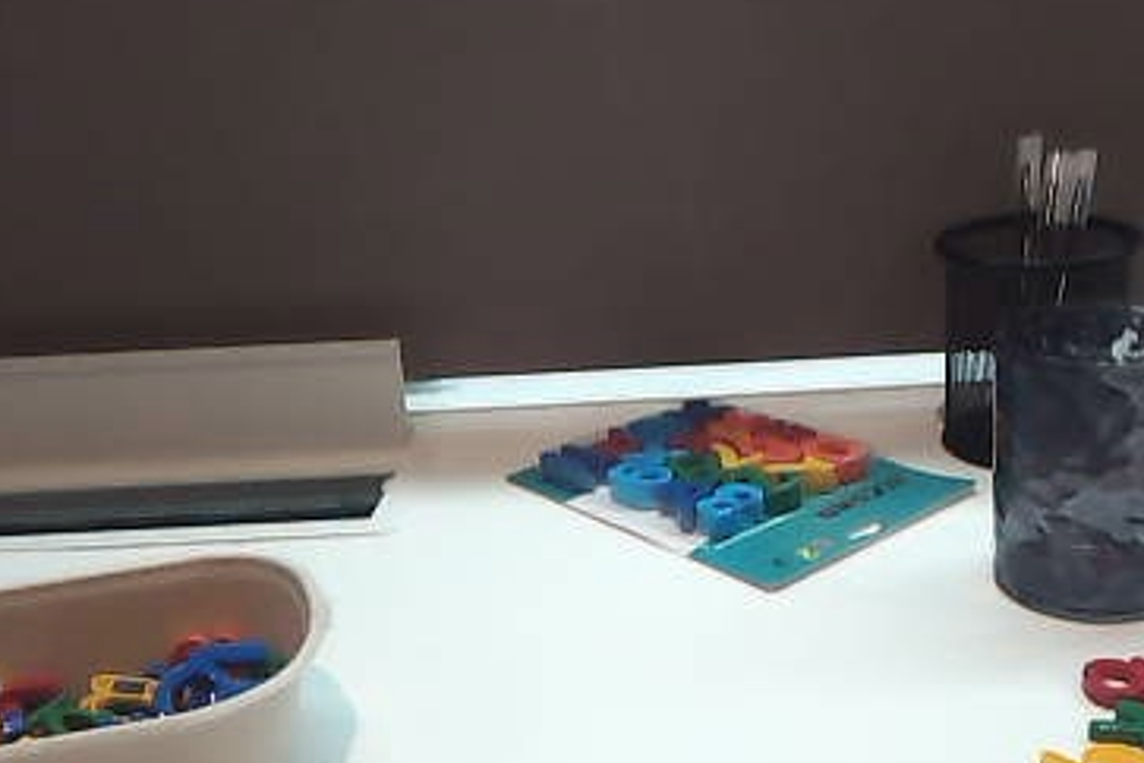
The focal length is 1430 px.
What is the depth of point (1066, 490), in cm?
49.3
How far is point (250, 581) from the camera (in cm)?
47.7
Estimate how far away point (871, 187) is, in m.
0.699
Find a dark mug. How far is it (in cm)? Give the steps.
Pixel: (1104, 386)
Edge pixels: (1136, 617), (1143, 311)
Span in pixels = √((1143 − 1136)² + (617 − 311)²) = 306 px
Actual span ≈ 10.9 cm
Depth = focal length × actual span ÷ span in pixels = 1430 × 10.9 ÷ 306 = 50.9 cm
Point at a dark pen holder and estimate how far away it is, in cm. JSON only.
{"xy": [1003, 263], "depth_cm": 61.1}
